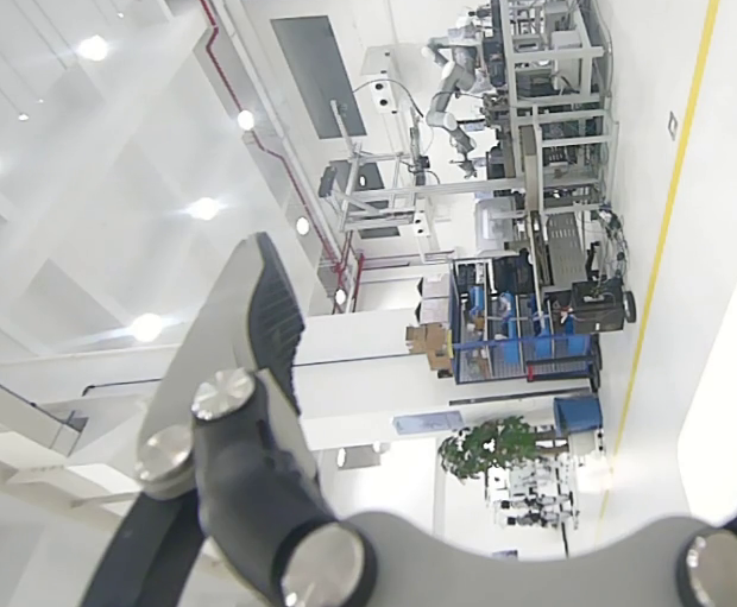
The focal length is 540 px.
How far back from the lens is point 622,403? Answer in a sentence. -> Relative to the camera, point 622,403 sits at a depth of 15.0 feet.
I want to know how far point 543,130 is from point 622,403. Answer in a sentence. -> The direct distance between point 543,130 and point 622,403 works out to 8.4 feet.
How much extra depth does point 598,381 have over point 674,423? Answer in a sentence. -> Depth-wise, point 598,381 exceeds point 674,423 by 8.5 feet.
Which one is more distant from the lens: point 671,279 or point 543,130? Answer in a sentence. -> Of point 671,279 and point 543,130, the one sitting further away is point 543,130.
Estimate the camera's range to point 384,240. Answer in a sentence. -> The distance between the lens and point 384,240 is 22.7 feet.
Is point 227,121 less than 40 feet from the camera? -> Yes
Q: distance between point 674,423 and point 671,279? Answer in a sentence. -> The direct distance between point 674,423 and point 671,279 works out to 3.0 feet.
